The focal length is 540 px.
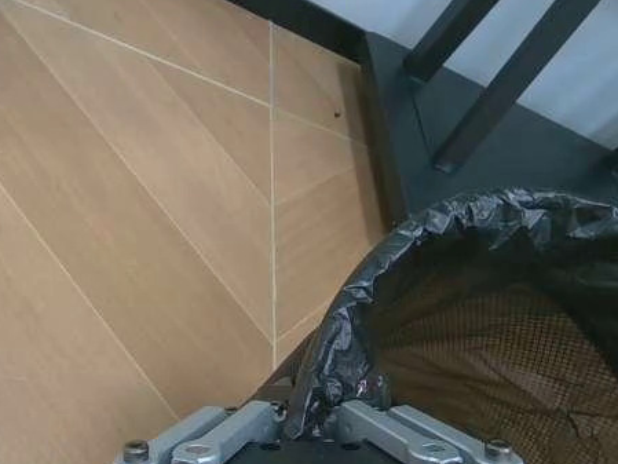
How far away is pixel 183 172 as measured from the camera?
2.150 ft

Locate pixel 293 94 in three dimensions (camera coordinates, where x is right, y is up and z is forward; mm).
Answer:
(-25, 216, 875)

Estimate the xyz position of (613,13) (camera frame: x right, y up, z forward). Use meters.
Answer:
(0.524, 0.377, 1.000)

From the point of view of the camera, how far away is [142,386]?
0.475 m

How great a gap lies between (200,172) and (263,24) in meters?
0.400

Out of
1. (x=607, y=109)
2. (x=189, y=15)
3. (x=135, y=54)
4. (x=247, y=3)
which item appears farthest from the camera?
(x=607, y=109)

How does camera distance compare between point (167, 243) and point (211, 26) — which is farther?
point (211, 26)

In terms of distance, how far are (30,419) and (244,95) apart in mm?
541

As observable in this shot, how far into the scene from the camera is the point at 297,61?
3.074ft

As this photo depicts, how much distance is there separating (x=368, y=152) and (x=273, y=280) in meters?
0.345

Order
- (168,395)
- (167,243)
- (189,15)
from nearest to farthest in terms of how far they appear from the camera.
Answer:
(168,395) → (167,243) → (189,15)

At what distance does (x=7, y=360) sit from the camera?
426 mm

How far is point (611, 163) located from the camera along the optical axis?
3.792 ft

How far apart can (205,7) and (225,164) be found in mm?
335

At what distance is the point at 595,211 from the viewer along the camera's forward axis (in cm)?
22.5

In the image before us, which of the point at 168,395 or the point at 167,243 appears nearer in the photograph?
the point at 168,395

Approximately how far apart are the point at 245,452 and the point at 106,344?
1.191 ft

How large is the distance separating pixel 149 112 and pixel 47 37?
0.152 m

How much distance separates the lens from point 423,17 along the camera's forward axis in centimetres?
98.0

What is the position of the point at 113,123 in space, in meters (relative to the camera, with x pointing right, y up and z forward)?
(-0.233, 0.129, 0.640)

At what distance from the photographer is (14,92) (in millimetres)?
589

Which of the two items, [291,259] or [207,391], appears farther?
[291,259]

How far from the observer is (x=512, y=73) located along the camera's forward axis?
705 mm
